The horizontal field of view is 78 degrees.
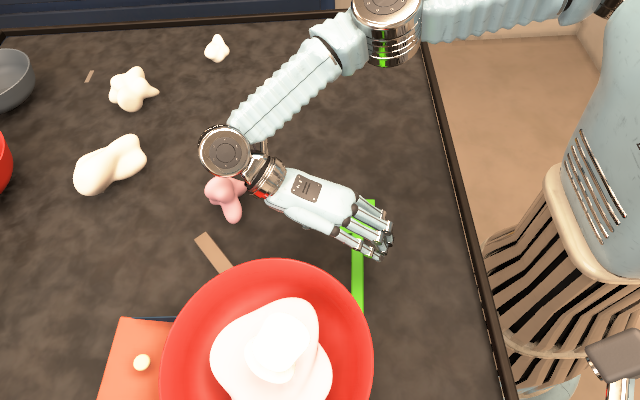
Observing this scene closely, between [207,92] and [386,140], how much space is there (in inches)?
18.80

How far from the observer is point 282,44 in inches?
43.41

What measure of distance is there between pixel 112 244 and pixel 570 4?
0.844 m

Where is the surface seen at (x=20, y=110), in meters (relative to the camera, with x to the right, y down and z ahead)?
(-0.771, -0.230, 1.011)

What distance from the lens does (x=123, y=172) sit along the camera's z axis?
0.839m

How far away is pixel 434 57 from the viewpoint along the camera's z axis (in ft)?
7.376

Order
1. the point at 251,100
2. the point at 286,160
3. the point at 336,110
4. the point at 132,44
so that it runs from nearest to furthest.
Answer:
the point at 251,100 → the point at 286,160 → the point at 336,110 → the point at 132,44

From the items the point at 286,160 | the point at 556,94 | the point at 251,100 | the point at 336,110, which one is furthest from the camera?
the point at 556,94

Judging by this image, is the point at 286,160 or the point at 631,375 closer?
the point at 631,375

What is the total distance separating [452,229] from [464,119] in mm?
1386

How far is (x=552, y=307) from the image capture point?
2.328 feet

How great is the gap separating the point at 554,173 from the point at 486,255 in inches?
11.36

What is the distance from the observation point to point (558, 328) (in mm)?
741

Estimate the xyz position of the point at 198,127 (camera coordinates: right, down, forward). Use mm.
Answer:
(-290, -173, 937)

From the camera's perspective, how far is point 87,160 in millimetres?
785

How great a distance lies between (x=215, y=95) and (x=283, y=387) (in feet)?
2.396

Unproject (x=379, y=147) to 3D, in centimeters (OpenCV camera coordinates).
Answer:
(13.2, -11.6, 86.9)

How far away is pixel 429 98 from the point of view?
3.109 ft

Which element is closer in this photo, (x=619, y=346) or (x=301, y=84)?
(x=619, y=346)

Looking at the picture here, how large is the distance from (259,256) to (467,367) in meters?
0.396

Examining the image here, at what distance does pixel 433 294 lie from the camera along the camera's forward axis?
2.216 feet

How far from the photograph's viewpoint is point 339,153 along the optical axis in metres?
0.866
